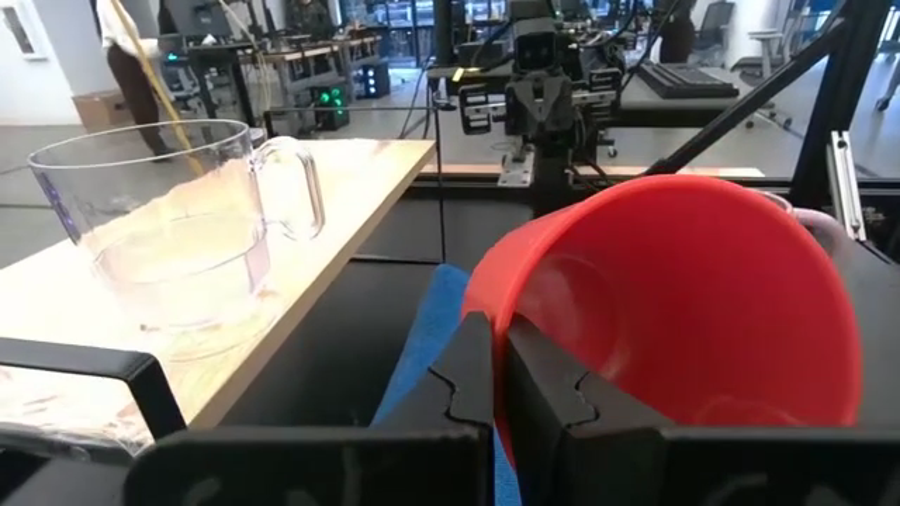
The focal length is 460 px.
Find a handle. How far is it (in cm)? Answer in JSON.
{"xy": [279, 148], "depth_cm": 19.2}
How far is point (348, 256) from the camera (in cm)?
28.4
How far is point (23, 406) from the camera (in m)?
0.167
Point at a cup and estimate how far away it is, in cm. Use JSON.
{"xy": [161, 212], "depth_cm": 15.9}
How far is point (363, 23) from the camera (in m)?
5.139
